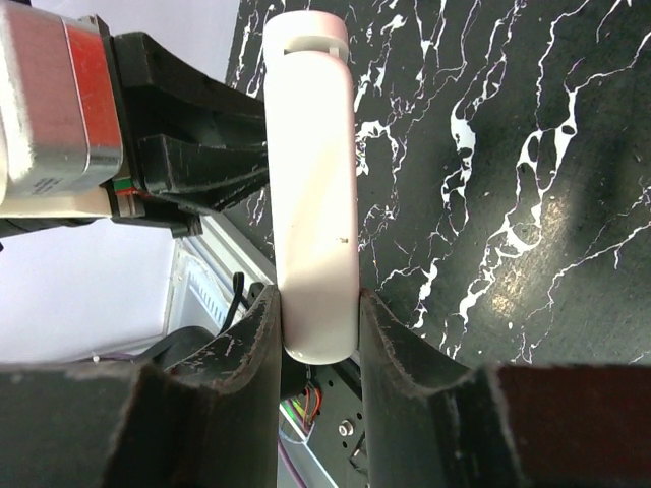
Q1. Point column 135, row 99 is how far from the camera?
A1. Roughly 15.9cm.

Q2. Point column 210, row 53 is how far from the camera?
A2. Roughly 47.6cm.

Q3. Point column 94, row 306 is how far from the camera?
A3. Roughly 58.9cm.

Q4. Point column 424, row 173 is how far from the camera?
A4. Roughly 28.9cm.

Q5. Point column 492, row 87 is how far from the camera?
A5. Roughly 24.8cm.

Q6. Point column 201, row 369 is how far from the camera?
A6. Roughly 7.6cm.

